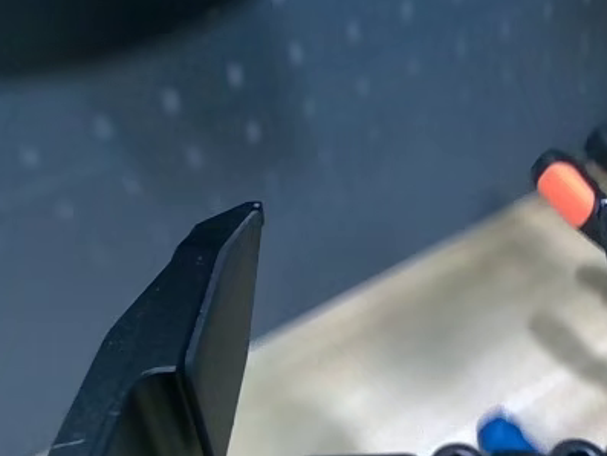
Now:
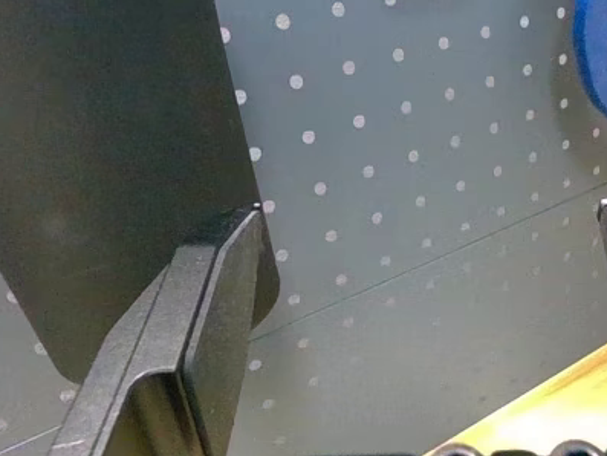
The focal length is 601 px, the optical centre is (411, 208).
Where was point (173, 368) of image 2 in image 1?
on the gripper
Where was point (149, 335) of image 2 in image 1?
on the gripper
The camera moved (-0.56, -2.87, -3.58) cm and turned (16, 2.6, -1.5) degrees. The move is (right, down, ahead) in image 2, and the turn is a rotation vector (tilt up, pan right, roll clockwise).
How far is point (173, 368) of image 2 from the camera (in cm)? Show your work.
In image 1: it moves with the camera, so can't triangulate
Estimated depth ~ 8.0 cm
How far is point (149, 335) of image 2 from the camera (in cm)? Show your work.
In image 1: it moves with the camera, so can't triangulate
Estimated depth ~ 8.5 cm
